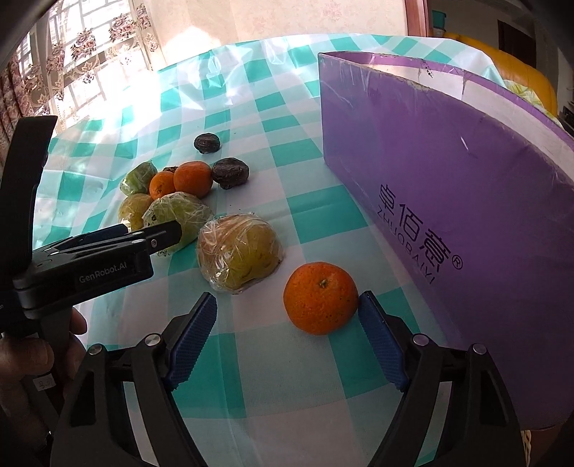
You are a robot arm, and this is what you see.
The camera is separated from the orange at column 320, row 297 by 4.2 in.
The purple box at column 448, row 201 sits 2.8 in from the camera.
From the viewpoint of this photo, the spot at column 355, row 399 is 3.7 in away.
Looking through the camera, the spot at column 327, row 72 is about 5.3 in away.
